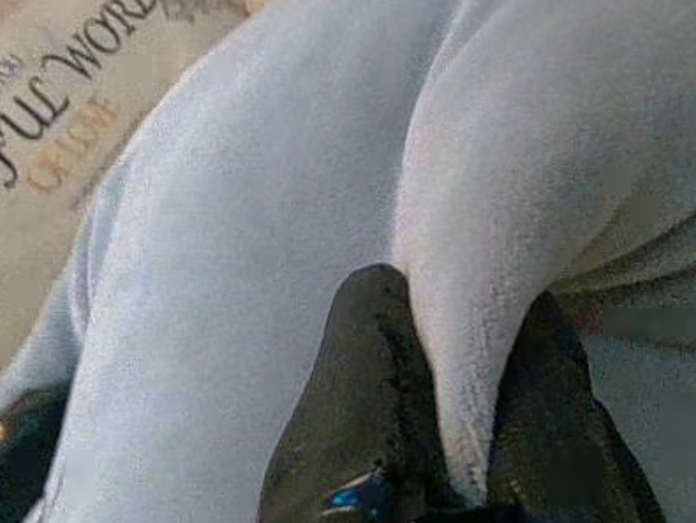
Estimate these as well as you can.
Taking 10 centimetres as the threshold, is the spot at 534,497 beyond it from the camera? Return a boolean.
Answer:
false
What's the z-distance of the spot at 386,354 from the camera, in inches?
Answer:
2.7 inches
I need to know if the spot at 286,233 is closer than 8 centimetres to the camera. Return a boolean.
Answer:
false
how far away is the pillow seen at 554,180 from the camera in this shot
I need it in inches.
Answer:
2.9 inches
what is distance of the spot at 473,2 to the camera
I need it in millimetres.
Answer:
111 millimetres
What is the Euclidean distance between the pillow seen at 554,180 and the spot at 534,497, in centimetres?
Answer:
3.3 centimetres
